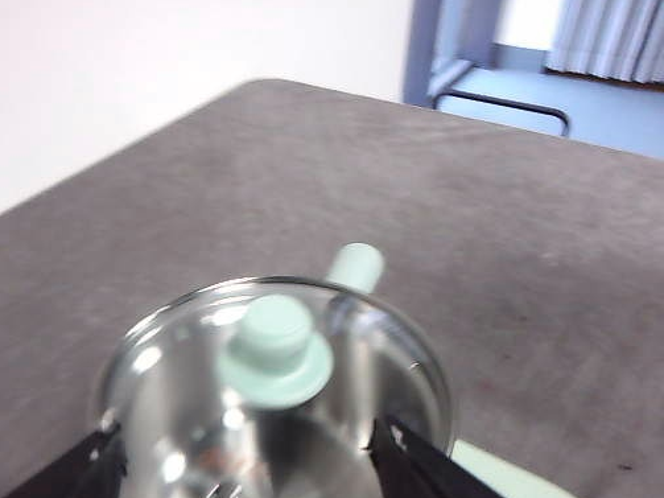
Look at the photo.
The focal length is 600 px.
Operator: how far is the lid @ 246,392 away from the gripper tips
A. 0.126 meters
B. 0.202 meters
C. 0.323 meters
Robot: A
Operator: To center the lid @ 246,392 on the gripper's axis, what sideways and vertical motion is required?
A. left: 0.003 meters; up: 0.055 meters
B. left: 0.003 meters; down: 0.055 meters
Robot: B
